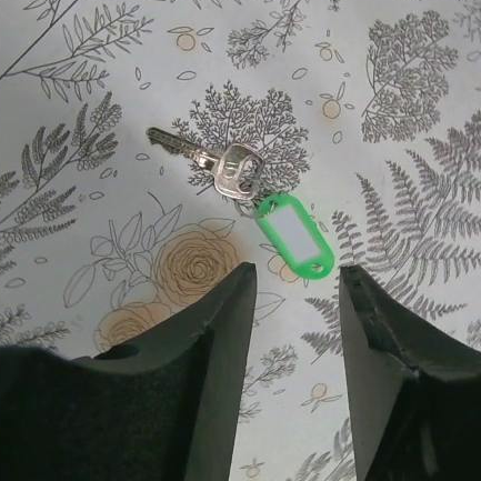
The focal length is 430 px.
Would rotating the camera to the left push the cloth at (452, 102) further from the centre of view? Yes.
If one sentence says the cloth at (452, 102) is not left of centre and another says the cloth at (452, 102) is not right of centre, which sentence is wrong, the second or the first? The second.
